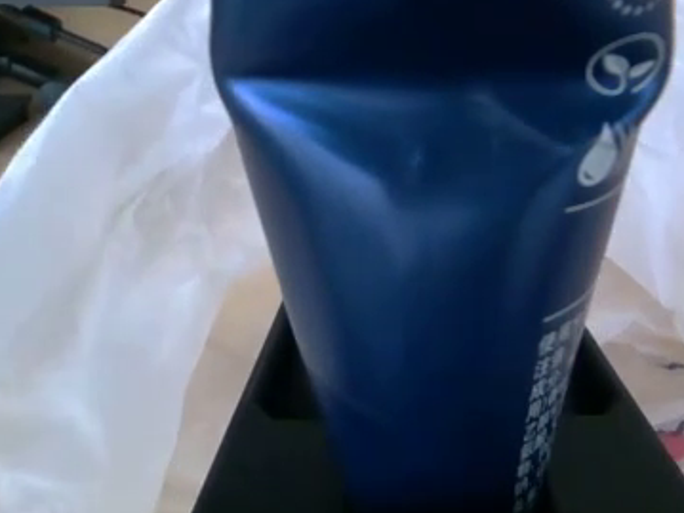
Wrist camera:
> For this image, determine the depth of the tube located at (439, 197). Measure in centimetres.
4.8 cm.
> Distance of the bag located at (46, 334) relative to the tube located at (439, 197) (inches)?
4.7 in.
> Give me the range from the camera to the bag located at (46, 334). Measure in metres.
0.140 m.
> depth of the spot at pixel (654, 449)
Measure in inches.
2.9 in.
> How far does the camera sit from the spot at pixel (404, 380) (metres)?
0.058 m.
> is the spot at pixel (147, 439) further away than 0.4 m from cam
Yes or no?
No.
